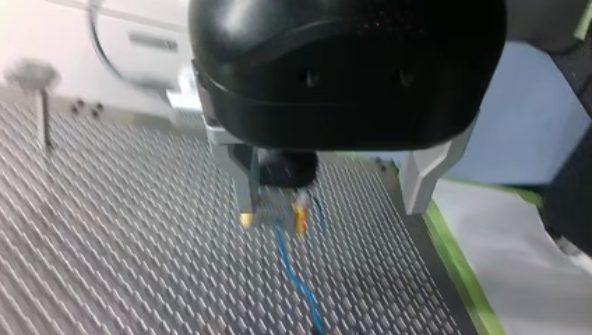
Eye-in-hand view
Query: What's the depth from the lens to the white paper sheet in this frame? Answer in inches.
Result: approximately 23.9 inches
